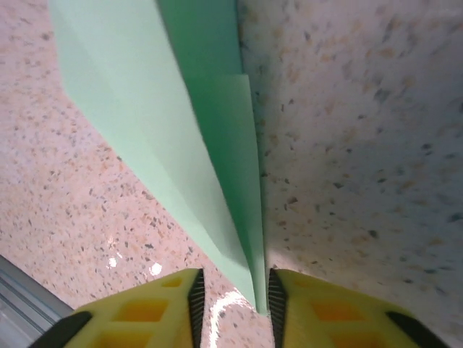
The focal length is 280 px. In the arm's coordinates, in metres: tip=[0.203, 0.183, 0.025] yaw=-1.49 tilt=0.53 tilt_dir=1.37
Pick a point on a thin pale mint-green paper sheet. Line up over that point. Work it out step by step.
Thin pale mint-green paper sheet: at (152, 72)
Going straight down, the gripper lands at: (256, 258)
Error right in the picture ~ -0.037 m
Error up in the picture ~ 0.065 m
Picture right, in the arm's axes = (cos(yaw), sin(yaw)) = (cos(-1.49), sin(-1.49)) = (0.081, -0.997)
Picture up, in the arm's axes = (-sin(yaw), cos(yaw)) = (0.997, 0.081)
Move = error right * picture right + error up * picture up = -0.037 * (0.081, -0.997) + 0.065 * (0.997, 0.081) = (0.062, 0.042) m
Target = tip + move = (0.203, 0.183) + (0.062, 0.042) = (0.265, 0.225) m
Distance to move = sqrt(0.062**2 + 0.042**2) = 0.075 m
Lined up before moving (within 0.02 m)? 0.075 >= 0.02, so no
